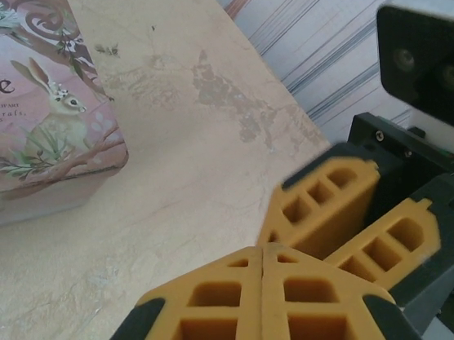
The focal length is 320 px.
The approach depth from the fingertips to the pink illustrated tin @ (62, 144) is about 4.9 inches.
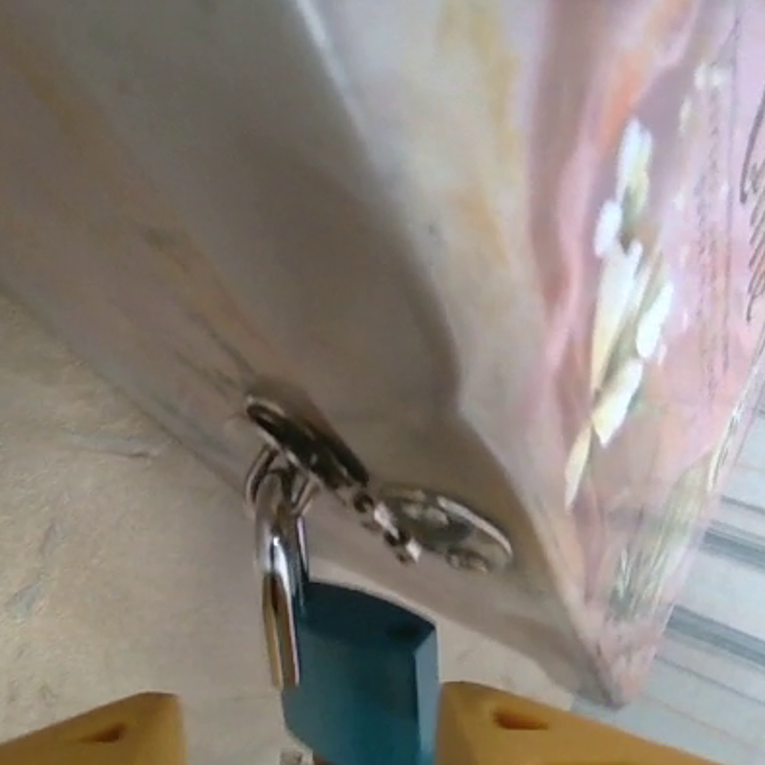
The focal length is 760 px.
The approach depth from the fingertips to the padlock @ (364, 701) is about 0.3 inches.
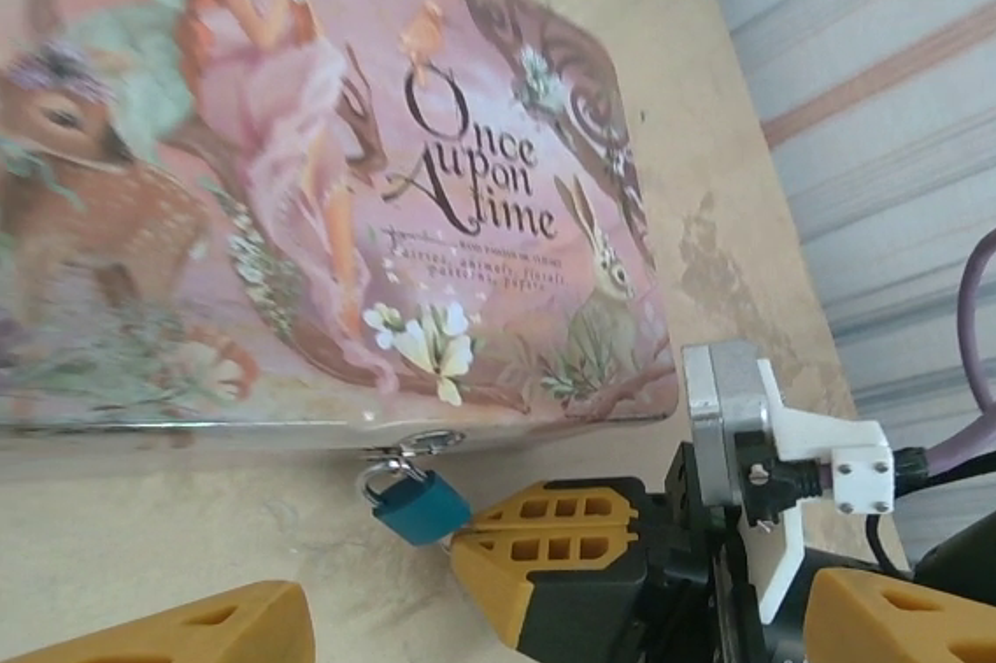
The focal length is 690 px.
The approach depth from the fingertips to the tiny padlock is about 4.4 inches.
